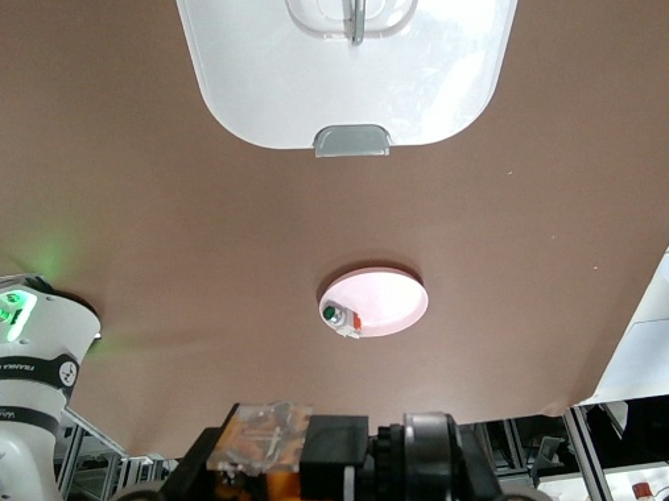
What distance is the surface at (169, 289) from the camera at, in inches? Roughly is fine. 33
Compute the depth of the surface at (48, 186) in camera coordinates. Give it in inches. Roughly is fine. 26
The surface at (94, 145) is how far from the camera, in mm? 622
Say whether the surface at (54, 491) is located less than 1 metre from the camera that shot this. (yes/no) yes
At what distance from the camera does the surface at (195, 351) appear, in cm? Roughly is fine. 97
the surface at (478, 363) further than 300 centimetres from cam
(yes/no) no
